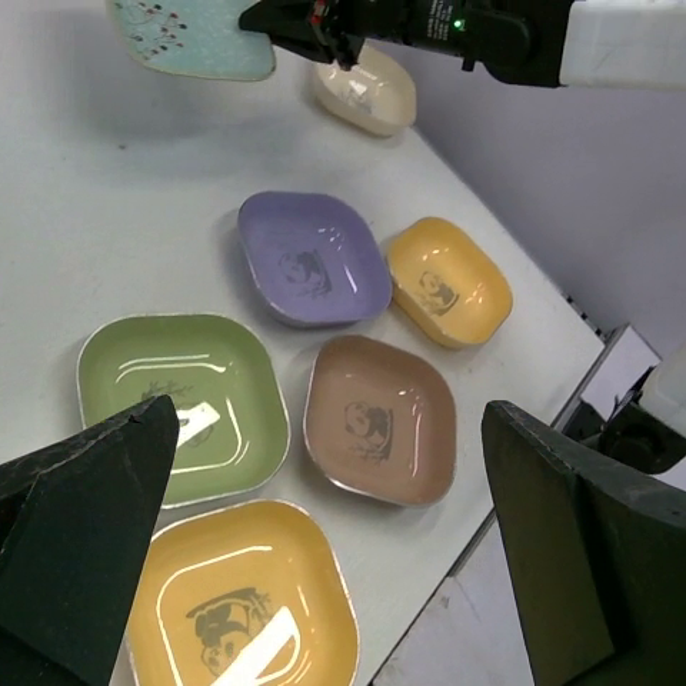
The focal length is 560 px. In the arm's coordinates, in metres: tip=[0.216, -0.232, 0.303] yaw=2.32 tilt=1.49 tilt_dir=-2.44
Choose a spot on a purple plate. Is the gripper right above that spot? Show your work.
Purple plate: pixel (320, 272)
Spot straight below the gripper: (132, 591)
Error right in the image ≈ 0.115 m
Error up in the image ≈ 0.306 m
Image right, in the arm's axes = (cos(yaw), sin(yaw)) = (cos(2.32), sin(2.32)) = (-0.681, 0.732)
Image up, in the arm's axes = (-sin(yaw), cos(yaw)) = (-0.732, -0.681)
Move = error right * image right + error up * image up = 0.115 * (-0.681, 0.732) + 0.306 * (-0.732, -0.681) = (-0.302, -0.124) m
Target = tip + move = (0.216, -0.232) + (-0.302, -0.124) = (-0.086, -0.356) m
Length of the move = sqrt((-0.302)^2 + (-0.124)^2) = 0.326 m
Lined up (within 0.02 m)? 0.326 >= 0.02, so no
